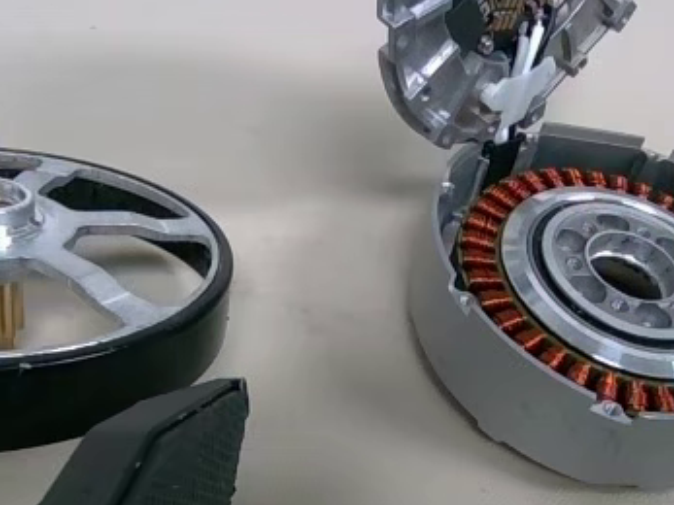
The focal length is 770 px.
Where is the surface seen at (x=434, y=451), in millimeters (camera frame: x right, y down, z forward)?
(19, 40, 150)

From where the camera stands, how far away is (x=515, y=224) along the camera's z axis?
0.562ft

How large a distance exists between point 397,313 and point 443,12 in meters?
0.07

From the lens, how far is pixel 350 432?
0.15m

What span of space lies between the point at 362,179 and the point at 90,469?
0.476 ft

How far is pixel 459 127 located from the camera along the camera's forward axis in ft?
0.56

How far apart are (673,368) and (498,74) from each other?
75mm

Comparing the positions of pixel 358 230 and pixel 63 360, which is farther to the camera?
pixel 358 230

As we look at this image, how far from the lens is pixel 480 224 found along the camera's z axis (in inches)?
6.75

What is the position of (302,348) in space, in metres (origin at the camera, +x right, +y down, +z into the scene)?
(-0.007, 0.021, 0.165)

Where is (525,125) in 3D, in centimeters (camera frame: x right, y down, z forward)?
(4.6, -3.1, 18.7)

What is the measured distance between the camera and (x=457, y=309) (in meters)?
0.15

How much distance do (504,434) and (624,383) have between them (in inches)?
1.01

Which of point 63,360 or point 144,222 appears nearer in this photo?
point 63,360

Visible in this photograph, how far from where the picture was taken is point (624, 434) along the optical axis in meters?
0.13

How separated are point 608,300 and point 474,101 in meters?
0.05

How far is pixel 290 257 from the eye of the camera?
0.605ft

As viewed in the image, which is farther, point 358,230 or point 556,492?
point 358,230

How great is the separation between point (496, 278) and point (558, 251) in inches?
0.70

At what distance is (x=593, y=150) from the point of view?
0.19 m

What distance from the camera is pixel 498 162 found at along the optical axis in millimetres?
189

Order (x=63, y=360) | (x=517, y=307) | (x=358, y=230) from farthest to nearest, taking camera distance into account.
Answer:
1. (x=358, y=230)
2. (x=517, y=307)
3. (x=63, y=360)

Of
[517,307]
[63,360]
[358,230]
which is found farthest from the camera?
[358,230]
